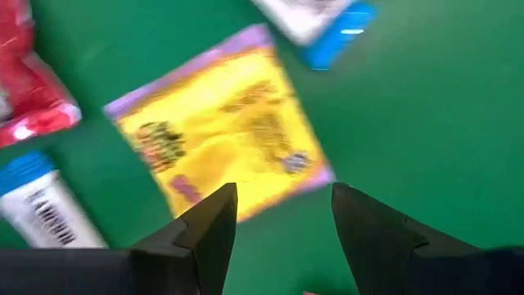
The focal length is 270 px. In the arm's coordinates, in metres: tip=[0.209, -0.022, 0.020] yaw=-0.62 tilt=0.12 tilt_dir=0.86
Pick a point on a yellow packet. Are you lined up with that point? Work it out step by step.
Yellow packet: pixel (221, 140)
Going straight down, the gripper lands at: (283, 177)
Gap right in the image ≈ -0.030 m
Gap up in the image ≈ 0.020 m
Image right, in the arm's axes = (cos(yaw), sin(yaw)) = (cos(-0.62), sin(-0.62)) = (0.814, -0.581)
Image up, in the arm's axes = (-sin(yaw), cos(yaw)) = (0.581, 0.814)
Move = gap right · image right + gap up · image up = -0.030 · (0.814, -0.581) + 0.020 · (0.581, 0.814) = (-0.013, 0.034) m
Goal = tip + move = (0.209, -0.022) + (-0.013, 0.034) = (0.196, 0.012) m
Distance to move = √((-0.013)² + 0.034²) = 0.036 m
Lined up (within 0.02 m)? 0.036 ≥ 0.02, so no
